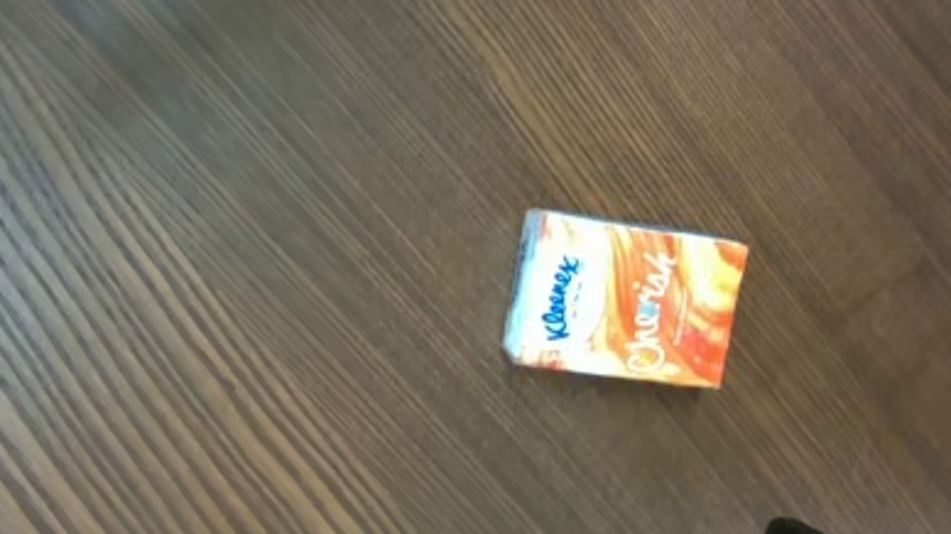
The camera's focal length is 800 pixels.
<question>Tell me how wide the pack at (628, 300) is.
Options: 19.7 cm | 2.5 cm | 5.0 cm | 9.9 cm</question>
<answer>5.0 cm</answer>
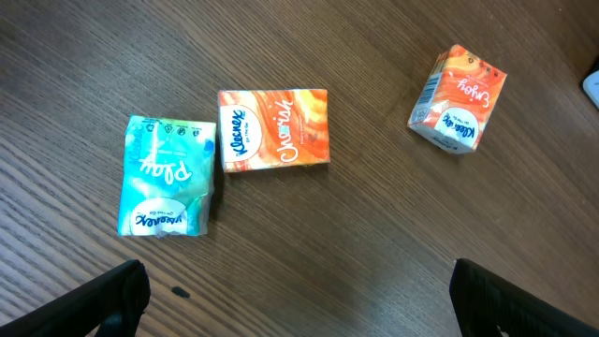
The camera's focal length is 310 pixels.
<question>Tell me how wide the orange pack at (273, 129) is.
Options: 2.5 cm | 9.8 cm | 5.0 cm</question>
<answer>5.0 cm</answer>
